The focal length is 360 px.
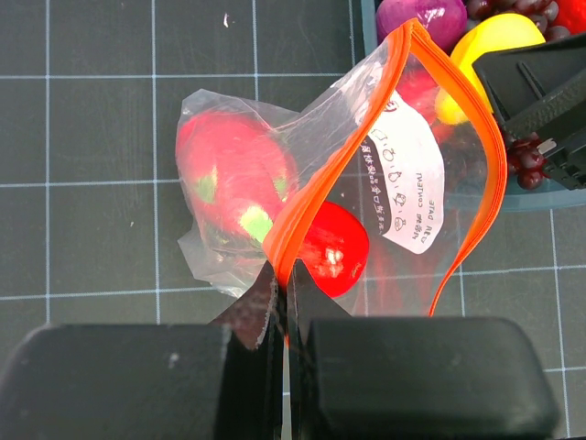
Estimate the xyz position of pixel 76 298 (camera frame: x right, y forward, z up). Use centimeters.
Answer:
(-21.0, 34.4, -7.4)

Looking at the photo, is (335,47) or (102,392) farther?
(335,47)

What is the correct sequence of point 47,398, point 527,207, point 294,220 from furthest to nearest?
1. point 527,207
2. point 294,220
3. point 47,398

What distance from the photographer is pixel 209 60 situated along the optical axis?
1.210ft

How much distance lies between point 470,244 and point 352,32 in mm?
291

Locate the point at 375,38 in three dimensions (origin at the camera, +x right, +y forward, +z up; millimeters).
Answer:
(70, 306, 157)

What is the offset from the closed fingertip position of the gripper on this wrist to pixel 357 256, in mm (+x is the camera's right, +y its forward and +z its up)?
(52, 129, -8)

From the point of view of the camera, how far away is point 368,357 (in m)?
0.033

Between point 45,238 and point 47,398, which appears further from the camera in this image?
point 45,238

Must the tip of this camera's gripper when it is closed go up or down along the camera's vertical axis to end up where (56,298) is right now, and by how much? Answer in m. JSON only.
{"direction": "down", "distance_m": 0.055}

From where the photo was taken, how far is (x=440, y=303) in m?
0.373

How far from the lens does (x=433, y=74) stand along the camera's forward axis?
14.1cm

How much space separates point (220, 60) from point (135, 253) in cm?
21.3

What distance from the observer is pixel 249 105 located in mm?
358

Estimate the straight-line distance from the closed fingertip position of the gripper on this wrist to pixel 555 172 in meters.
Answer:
0.190

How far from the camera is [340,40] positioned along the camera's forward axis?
38.2cm

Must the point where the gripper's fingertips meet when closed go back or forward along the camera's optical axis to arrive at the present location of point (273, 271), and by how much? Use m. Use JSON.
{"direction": "back", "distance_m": 0.021}

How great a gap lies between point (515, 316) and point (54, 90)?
52.9 centimetres

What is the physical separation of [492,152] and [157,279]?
0.306 metres

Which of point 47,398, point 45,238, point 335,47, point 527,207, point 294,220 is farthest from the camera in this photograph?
point 335,47

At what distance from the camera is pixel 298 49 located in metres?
0.377

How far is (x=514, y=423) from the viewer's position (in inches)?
1.16

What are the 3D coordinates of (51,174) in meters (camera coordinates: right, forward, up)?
(-0.238, 0.349, 0.046)

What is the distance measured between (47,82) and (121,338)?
1.383 feet

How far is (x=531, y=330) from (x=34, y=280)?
509mm

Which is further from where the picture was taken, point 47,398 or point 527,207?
point 527,207

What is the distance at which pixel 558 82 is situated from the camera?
0.208 metres
